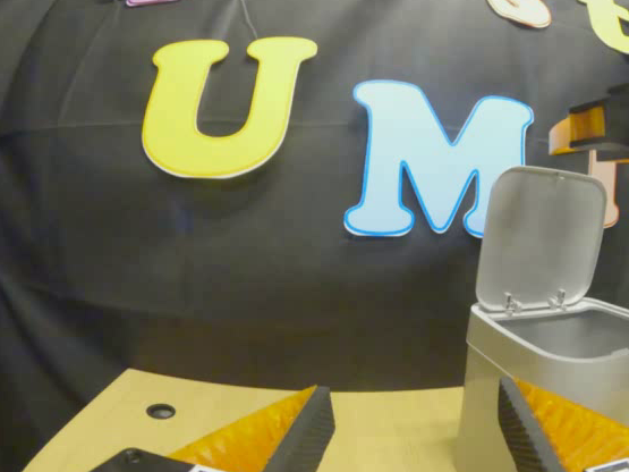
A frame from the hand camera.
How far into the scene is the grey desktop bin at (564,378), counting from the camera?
about 9.3 inches

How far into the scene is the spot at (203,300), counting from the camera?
about 28.4 inches

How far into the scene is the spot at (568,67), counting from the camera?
about 26.5 inches

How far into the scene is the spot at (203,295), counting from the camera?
about 28.4 inches

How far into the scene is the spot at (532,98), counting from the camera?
about 26.8 inches

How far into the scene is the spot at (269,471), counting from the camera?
about 3.3 inches

